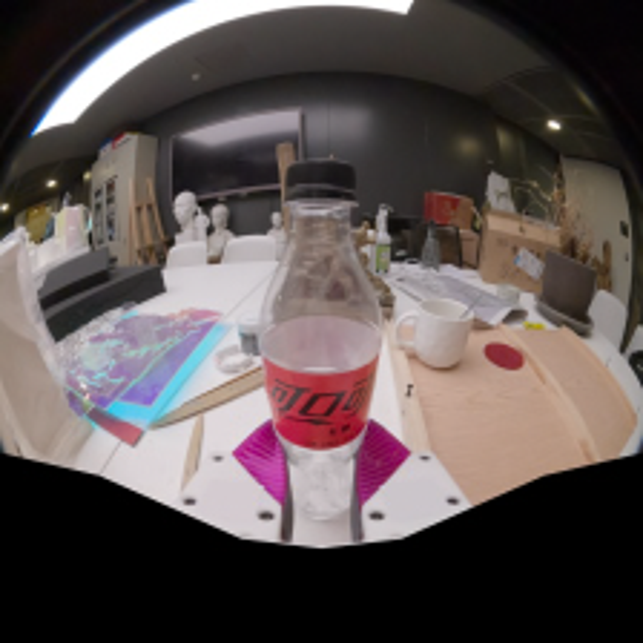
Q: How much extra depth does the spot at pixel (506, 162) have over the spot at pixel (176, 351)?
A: 1.48 metres.
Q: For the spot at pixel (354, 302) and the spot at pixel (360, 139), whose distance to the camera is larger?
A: The spot at pixel (360, 139).
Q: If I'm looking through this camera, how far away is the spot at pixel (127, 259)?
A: 1.94 metres.
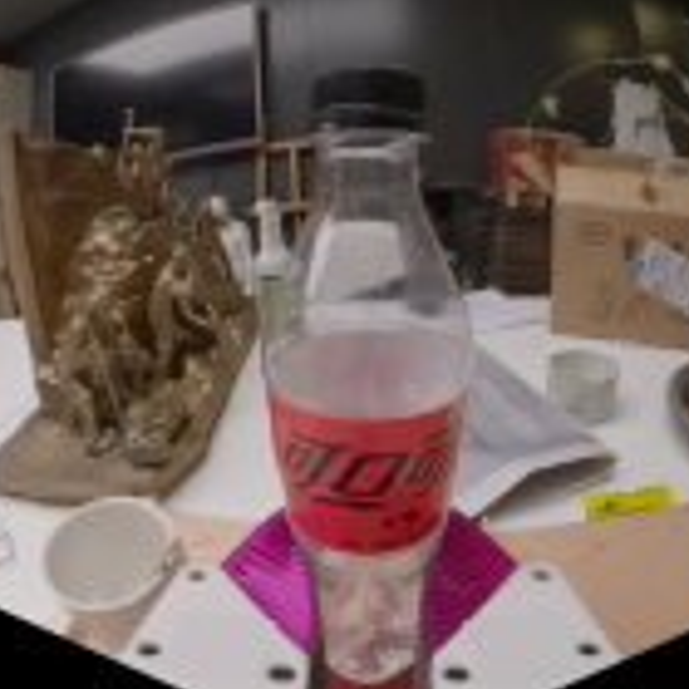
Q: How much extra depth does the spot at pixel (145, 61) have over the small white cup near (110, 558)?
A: 1.62 metres.
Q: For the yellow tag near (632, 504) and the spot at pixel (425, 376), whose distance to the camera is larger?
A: The yellow tag near (632, 504).
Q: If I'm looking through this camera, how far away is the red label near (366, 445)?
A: 0.08 metres.
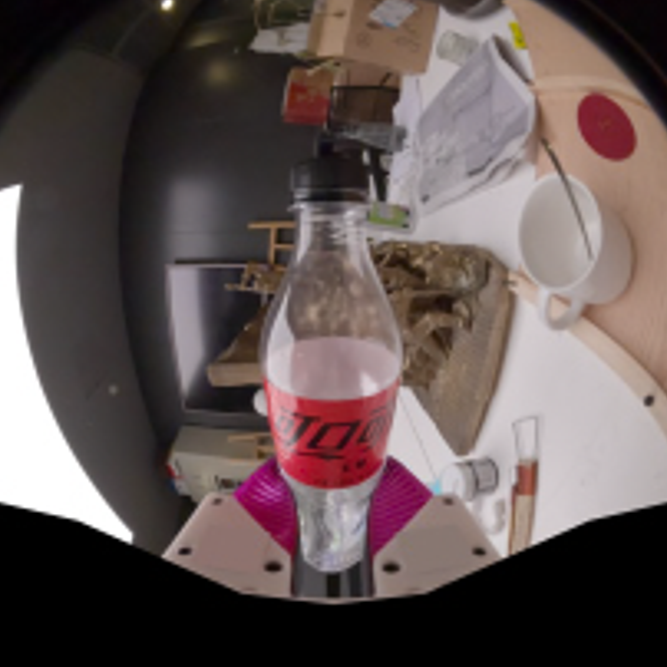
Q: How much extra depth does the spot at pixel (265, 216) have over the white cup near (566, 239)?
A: 1.91 metres.
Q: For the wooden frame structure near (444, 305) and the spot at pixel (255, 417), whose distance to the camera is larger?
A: The spot at pixel (255, 417).
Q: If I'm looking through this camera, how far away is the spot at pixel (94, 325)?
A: 1.72 metres.
